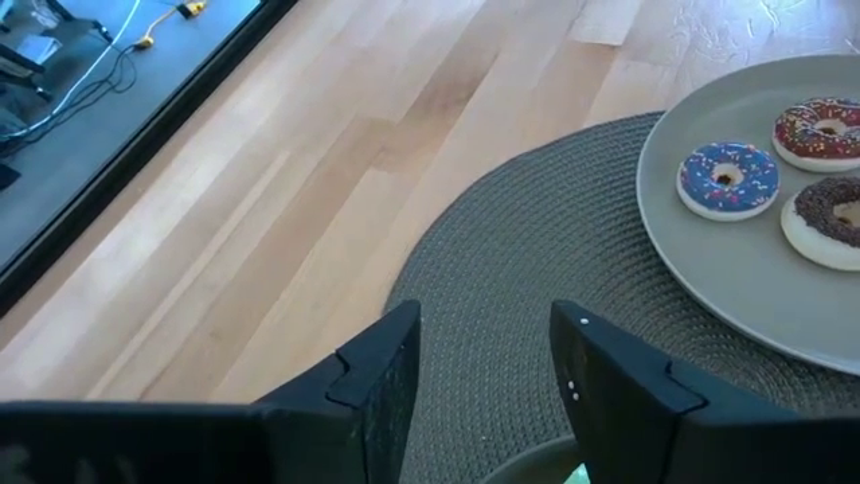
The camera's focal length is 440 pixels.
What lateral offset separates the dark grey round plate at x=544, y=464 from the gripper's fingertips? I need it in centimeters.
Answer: right: 4.3 cm
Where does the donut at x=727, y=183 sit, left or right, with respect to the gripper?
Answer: right
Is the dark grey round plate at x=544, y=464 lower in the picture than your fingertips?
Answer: yes
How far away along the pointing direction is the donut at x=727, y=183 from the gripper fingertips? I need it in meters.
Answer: 0.150 m
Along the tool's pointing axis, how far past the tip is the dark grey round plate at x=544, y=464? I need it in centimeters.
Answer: 6.3 cm
